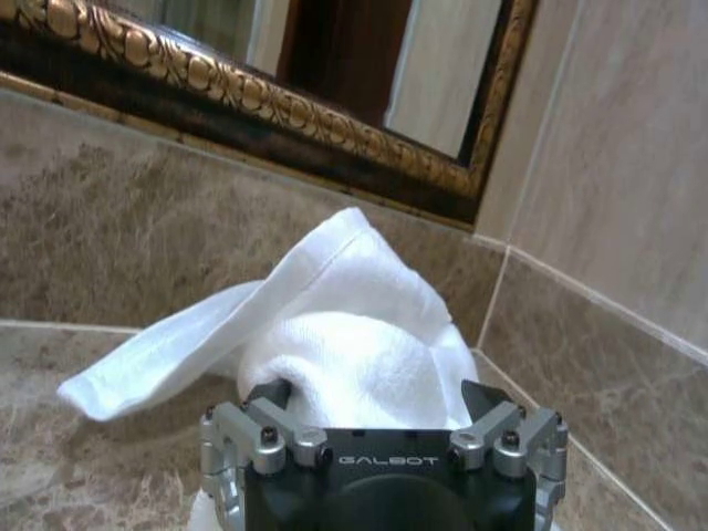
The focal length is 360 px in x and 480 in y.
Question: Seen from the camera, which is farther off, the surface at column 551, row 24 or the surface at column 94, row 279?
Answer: surface at column 551, row 24

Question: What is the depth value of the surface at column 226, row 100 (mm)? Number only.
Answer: 262

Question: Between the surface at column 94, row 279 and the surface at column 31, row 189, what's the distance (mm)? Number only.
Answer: 55

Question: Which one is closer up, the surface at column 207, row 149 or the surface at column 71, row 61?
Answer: surface at column 71, row 61

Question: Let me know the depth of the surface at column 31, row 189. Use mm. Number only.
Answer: 226

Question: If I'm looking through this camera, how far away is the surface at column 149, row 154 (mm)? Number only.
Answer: 252

